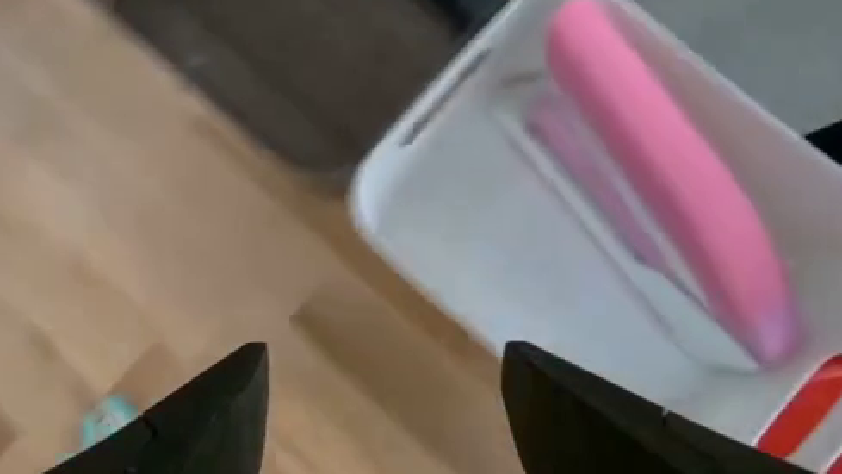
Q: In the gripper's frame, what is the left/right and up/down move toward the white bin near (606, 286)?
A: right: 12.0 cm, down: 4.9 cm
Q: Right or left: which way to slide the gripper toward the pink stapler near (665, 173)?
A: right
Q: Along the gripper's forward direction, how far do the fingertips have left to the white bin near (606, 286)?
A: 15.7 cm
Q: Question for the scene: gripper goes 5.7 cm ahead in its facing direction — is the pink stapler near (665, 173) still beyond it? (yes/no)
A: yes
